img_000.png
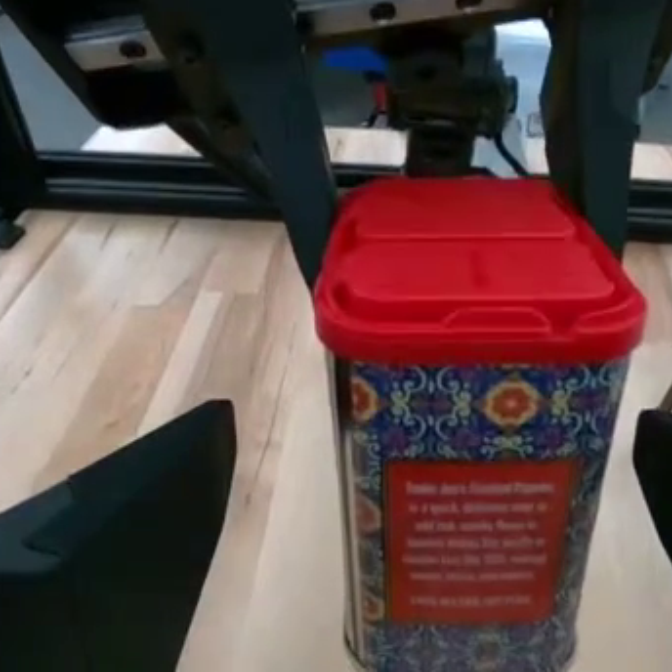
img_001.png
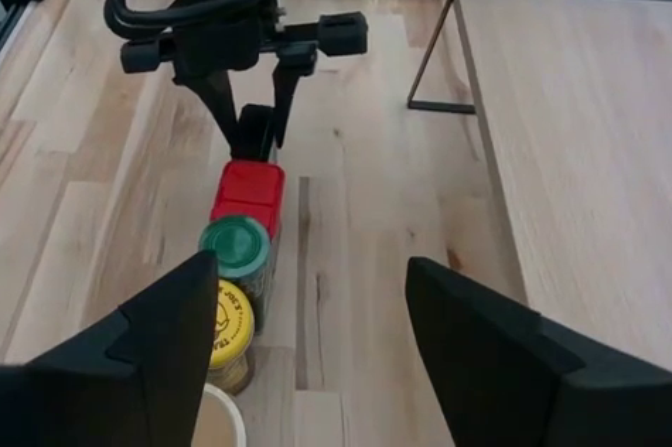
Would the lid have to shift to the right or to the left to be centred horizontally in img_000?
left

